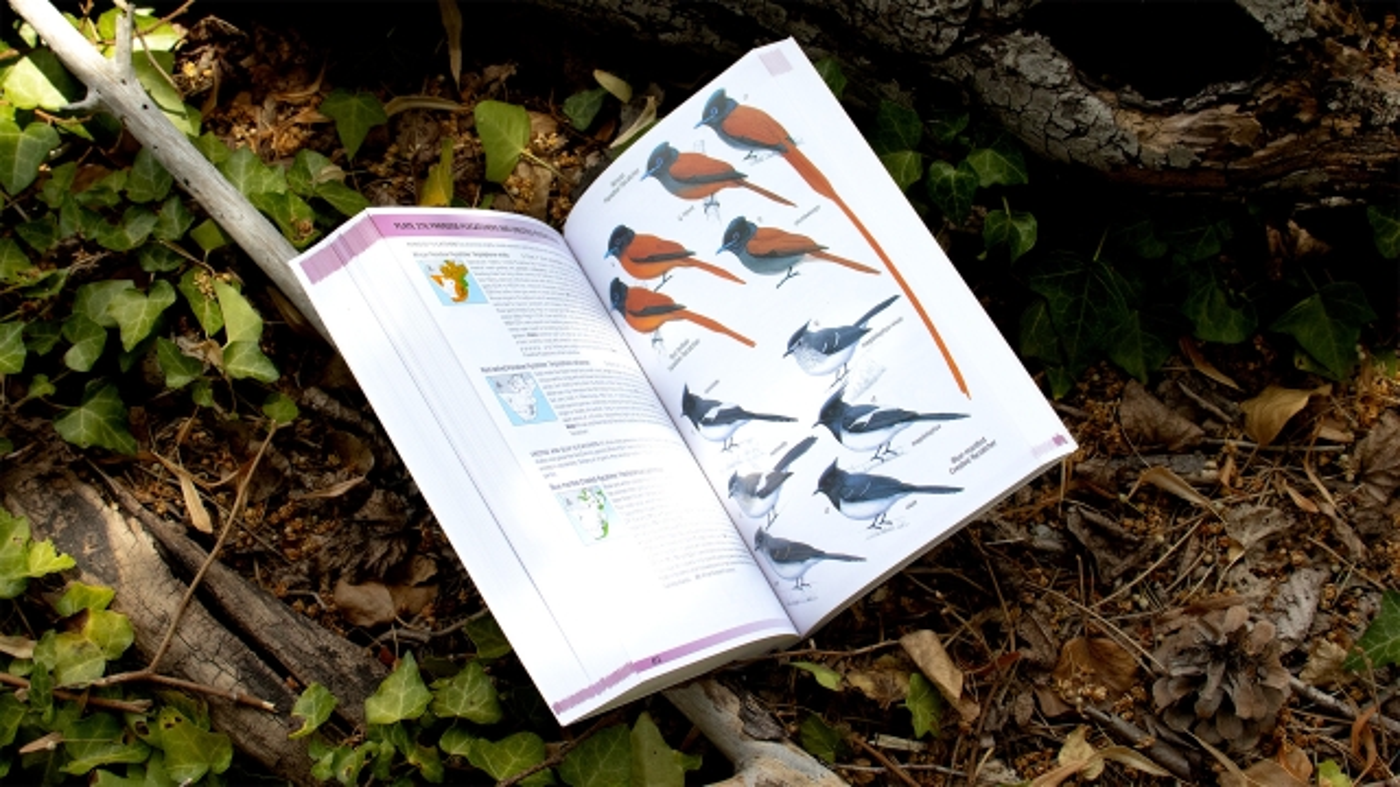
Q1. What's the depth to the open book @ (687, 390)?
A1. 71.7 cm

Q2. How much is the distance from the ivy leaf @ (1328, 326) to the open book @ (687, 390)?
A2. 28.8 cm

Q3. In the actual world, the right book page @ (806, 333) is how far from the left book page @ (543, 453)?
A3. 12.4 cm

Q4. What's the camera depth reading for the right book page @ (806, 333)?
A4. 70.8 cm

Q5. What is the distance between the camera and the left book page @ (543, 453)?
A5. 66.7 cm

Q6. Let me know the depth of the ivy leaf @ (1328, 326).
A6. 75.2 cm

